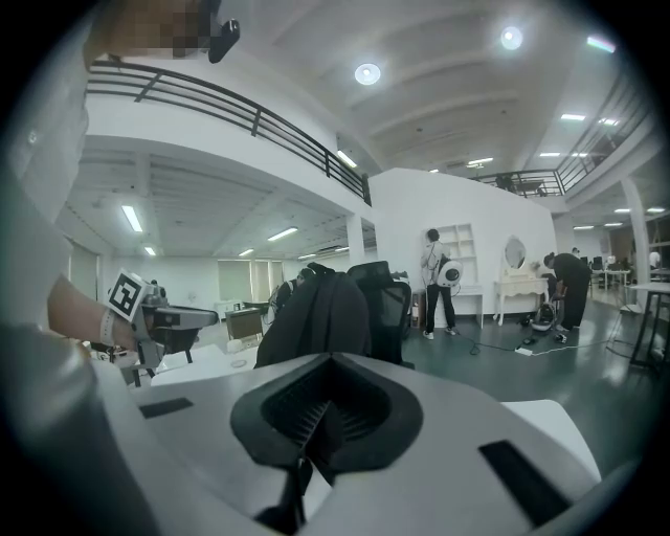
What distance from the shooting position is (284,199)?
8.139ft

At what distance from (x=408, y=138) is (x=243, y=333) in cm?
807.2

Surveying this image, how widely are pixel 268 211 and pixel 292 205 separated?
49.8cm

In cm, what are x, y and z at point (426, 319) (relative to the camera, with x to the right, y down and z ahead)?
(172.3, 96.1, 266.4)

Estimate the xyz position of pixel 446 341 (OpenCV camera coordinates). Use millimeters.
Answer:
(1700, 1115, 1996)

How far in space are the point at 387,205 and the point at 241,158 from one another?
125.03 inches

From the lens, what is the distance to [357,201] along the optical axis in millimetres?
3219

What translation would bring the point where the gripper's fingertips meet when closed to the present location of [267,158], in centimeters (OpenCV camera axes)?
(-81.2, -138.8, 148.4)

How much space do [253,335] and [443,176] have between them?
5874 millimetres

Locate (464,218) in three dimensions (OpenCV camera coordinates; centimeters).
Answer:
(256.3, -101.1, 254.4)

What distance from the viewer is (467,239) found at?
8.217 ft

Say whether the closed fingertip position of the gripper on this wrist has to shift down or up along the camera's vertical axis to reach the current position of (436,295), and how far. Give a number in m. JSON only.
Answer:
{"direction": "down", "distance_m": 0.437}

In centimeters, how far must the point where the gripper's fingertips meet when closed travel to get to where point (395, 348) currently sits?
84.6

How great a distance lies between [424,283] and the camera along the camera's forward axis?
296.4 centimetres

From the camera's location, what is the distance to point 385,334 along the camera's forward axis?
2.792ft

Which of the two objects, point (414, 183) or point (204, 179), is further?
point (414, 183)

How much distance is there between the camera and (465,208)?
252.9cm

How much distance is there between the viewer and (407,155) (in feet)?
17.32

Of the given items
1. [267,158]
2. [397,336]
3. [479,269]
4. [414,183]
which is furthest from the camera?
[414,183]

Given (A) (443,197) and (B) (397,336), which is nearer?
(B) (397,336)

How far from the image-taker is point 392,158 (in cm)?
551.1

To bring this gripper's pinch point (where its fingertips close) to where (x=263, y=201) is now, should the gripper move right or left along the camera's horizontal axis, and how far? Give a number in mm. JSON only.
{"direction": "left", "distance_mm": 1240}

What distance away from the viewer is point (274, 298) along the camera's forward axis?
2.37m

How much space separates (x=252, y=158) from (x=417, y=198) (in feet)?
10.61

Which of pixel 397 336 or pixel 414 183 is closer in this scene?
pixel 397 336

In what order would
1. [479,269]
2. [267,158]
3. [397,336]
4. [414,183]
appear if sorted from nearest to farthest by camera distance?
[397,336] < [267,158] < [479,269] < [414,183]

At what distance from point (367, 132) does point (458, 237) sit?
175.45 inches
